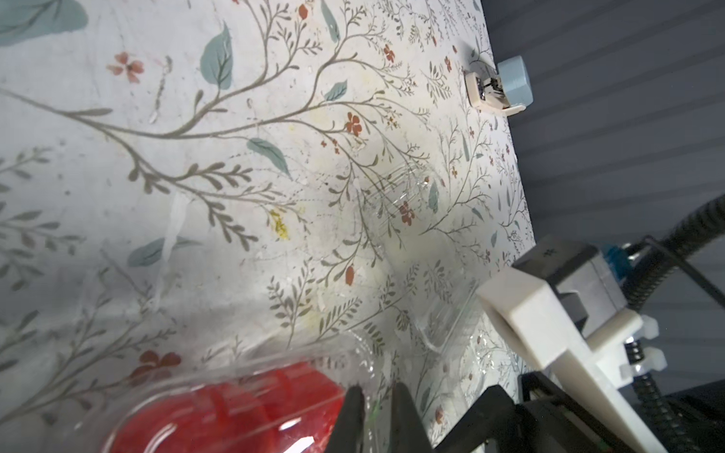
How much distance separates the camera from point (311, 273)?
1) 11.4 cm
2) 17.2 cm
2

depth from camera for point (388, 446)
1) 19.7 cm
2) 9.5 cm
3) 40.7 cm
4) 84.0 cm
1

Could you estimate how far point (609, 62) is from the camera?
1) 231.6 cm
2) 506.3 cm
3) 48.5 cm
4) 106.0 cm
3

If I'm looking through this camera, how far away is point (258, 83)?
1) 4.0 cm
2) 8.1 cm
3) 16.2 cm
3

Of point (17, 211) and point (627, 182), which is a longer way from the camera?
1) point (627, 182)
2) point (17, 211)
1

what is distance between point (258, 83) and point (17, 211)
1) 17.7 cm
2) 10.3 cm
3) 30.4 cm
2

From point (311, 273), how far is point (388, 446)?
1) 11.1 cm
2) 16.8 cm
1

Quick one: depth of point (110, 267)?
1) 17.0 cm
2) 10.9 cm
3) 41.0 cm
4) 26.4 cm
2

